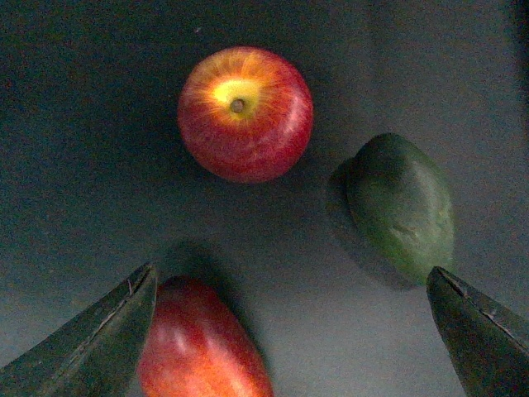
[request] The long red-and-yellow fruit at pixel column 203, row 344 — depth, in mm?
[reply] 177 millimetres, roughly.
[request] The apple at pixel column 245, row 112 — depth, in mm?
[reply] 174 millimetres, roughly.
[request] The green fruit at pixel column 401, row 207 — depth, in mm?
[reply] 186 millimetres, roughly.
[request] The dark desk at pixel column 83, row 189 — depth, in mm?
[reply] 233 millimetres, roughly.
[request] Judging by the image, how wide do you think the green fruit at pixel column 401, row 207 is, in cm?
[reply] Approximately 7.9 centimetres.
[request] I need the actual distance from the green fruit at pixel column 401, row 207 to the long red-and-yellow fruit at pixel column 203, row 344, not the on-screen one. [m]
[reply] Around 0.133 metres.
